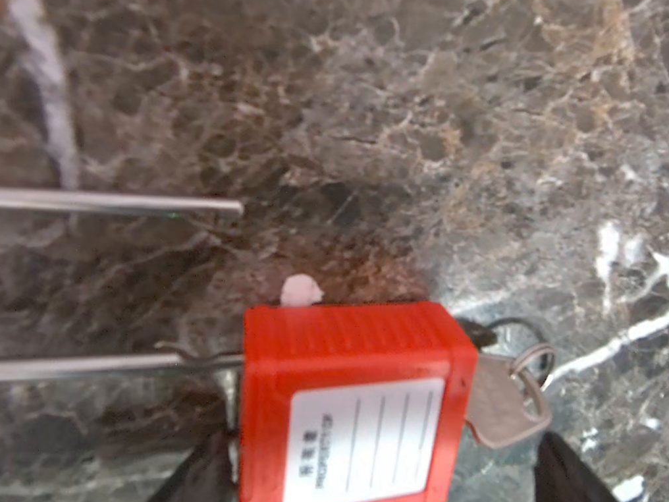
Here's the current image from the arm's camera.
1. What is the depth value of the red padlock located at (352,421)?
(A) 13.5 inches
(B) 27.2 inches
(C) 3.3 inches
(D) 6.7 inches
(C)
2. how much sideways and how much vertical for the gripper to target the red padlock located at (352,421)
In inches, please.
0.2 inches to the left, then 0.6 inches up
